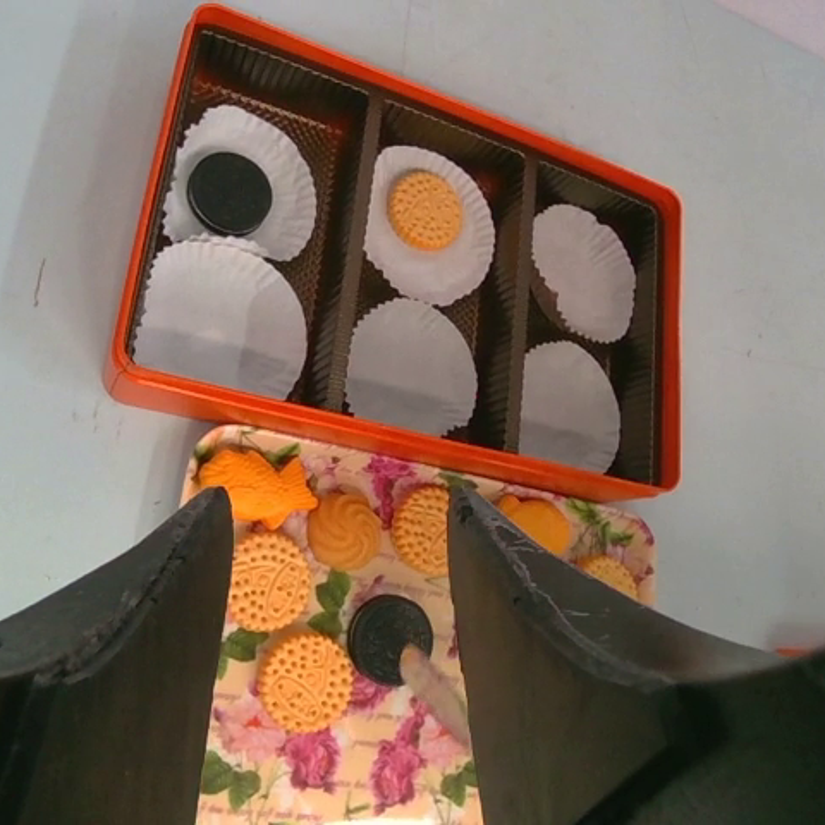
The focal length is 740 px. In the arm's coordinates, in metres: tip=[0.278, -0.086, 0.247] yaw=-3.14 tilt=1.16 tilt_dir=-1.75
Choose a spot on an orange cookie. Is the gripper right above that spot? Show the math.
Orange cookie: at (303, 679)
Where the gripper would land: (157, 557)
Offset right in the picture ~ 0.072 m
Offset up in the picture ~ -0.058 m
Picture right, in the arm's axes = (cos(yaw), sin(yaw)) = (cos(-3.14), sin(-3.14)) = (-1.000, -0.002)
Picture up, in the arm's axes = (-sin(yaw), cos(yaw)) = (0.002, -1.000)
Move = offset right * picture right + offset up * picture up = 0.072 * (-1.000, -0.002) + (-0.058) * (0.002, -1.000) = (-0.072, 0.058) m
Goal = tip + move = (0.278, -0.086) + (-0.072, 0.058) = (0.206, -0.028) m
Length of the move = sqrt((-0.072)**2 + 0.058**2) = 0.092 m
Lined up (within 0.02 m)? 0.092 >= 0.02, so no
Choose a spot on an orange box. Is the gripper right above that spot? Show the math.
Orange box: at (349, 110)
Where the gripper would land: (157, 557)
Offset right in the picture ~ 0.088 m
Offset up in the picture ~ 0.250 m
Picture right, in the arm's axes = (cos(yaw), sin(yaw)) = (cos(-3.14), sin(-3.14)) = (-1.000, -0.002)
Picture up, in the arm's axes = (-sin(yaw), cos(yaw)) = (0.002, -1.000)
Move = offset right * picture right + offset up * picture up = 0.088 * (-1.000, -0.002) + 0.250 * (0.002, -1.000) = (-0.087, -0.250) m
Goal = tip + move = (0.278, -0.086) + (-0.087, -0.250) = (0.191, -0.336) m
Length of the move = sqrt((-0.087)**2 + (-0.250)**2) = 0.265 m
Lined up (within 0.02 m)? 0.265 >= 0.02, so no
